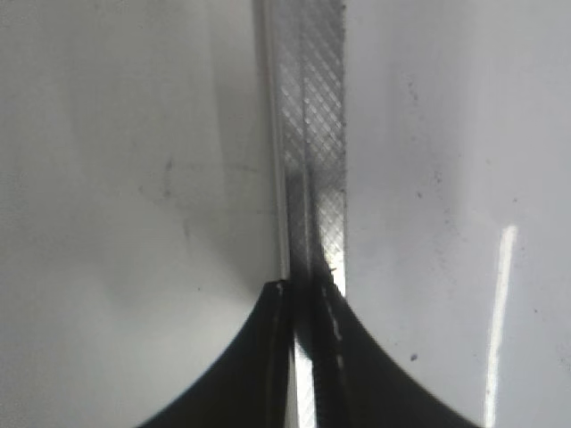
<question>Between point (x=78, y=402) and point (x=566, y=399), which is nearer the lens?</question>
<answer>Point (x=78, y=402).</answer>
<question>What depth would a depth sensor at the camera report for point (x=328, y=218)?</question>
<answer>11.0 cm.</answer>
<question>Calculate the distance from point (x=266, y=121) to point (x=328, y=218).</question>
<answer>2.8 cm.</answer>
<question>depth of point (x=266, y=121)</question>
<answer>10.5 cm.</answer>
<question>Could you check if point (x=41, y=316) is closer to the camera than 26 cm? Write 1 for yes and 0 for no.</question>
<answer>1</answer>
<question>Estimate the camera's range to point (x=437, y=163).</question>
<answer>11.8 cm.</answer>
